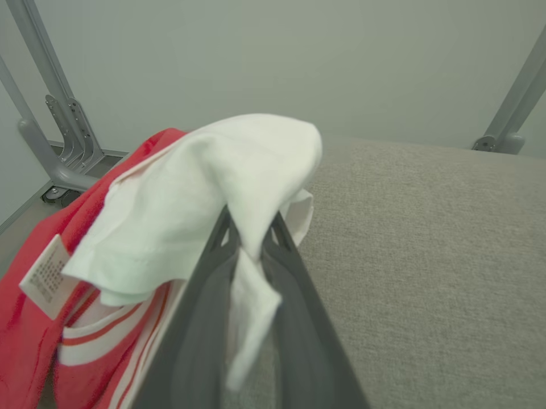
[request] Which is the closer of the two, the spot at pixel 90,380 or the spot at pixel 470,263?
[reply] the spot at pixel 90,380
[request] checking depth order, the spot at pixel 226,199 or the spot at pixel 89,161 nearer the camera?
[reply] the spot at pixel 226,199
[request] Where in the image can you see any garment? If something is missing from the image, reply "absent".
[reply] 197,181
